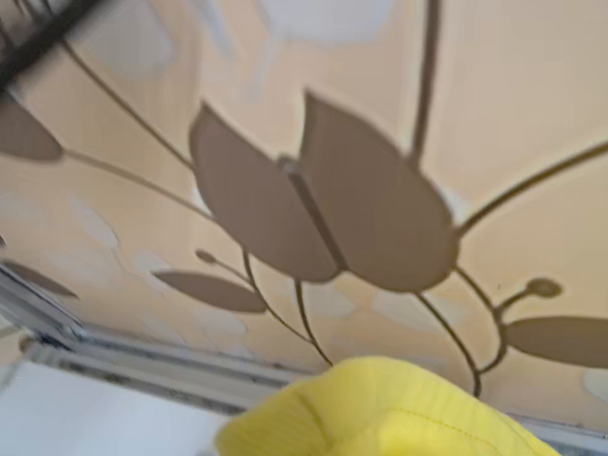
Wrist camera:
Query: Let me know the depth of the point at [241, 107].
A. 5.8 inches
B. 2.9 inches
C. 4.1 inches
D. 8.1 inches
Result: D. 8.1 inches
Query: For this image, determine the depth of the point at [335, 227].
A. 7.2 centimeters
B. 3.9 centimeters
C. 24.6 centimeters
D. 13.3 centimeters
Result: C. 24.6 centimeters
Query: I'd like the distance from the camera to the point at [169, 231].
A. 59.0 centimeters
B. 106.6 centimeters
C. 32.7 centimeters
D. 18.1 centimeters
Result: C. 32.7 centimeters
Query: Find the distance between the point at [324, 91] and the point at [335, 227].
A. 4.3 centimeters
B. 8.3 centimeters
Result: B. 8.3 centimeters
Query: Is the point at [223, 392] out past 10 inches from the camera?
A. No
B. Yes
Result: B. Yes
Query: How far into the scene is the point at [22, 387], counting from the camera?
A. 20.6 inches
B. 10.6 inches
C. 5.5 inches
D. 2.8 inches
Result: A. 20.6 inches
